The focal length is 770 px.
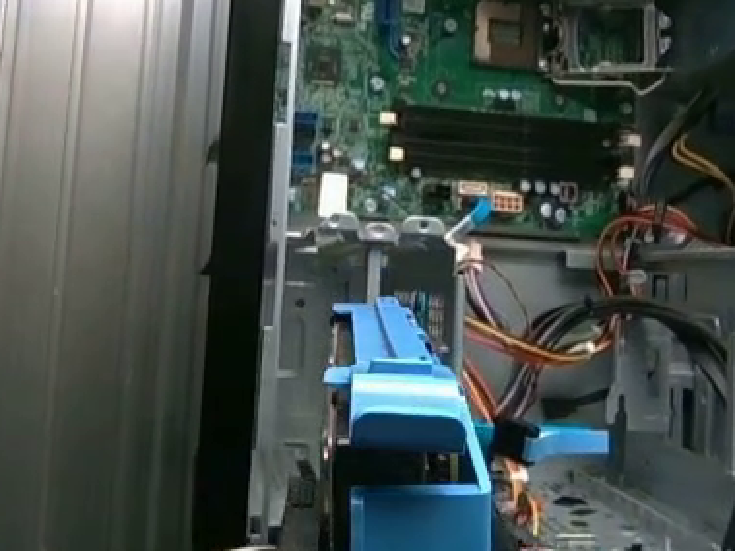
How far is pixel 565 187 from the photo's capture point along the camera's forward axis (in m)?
0.458

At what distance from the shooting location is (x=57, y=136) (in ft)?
1.417

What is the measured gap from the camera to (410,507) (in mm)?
117

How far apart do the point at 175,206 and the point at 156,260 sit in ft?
0.110

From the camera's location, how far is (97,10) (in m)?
0.435

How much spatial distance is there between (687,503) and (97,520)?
32.1cm

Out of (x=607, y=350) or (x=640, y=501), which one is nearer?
(x=640, y=501)

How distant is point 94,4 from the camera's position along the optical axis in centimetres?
43.5

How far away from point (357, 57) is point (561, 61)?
0.411 ft

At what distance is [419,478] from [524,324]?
0.361 meters

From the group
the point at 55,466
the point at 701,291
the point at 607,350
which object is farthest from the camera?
the point at 607,350

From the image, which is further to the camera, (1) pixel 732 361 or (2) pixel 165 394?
(2) pixel 165 394

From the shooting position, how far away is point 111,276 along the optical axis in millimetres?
438

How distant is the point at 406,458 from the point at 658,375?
0.351 meters

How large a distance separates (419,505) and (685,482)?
35.0 cm

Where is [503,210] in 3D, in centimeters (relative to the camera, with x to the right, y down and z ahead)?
(7.9, -3.8, 44.9)

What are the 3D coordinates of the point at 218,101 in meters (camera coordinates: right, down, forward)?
(-0.089, -0.104, 0.449)

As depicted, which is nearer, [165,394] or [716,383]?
[716,383]

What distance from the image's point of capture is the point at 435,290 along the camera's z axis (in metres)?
0.349

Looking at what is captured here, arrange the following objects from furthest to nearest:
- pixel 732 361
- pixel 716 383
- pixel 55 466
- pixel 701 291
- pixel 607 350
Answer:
pixel 607 350 → pixel 55 466 → pixel 701 291 → pixel 716 383 → pixel 732 361

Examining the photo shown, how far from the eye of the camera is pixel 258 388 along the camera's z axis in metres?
0.281

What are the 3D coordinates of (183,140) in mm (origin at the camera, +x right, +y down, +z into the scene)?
(-109, -80, 445)

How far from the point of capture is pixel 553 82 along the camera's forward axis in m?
0.464
